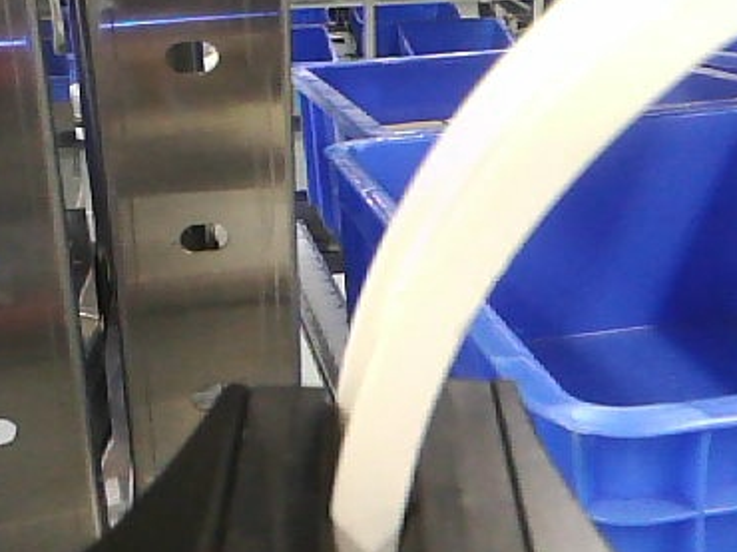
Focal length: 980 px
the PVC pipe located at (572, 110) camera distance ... 86 mm.
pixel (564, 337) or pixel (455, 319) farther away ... Pixel (564, 337).
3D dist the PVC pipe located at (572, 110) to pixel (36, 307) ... 196 mm.
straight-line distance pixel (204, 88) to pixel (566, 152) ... 170 mm.
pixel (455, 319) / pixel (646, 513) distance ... 222 mm.
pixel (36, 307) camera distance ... 252 mm.
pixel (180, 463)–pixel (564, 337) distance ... 636 mm.
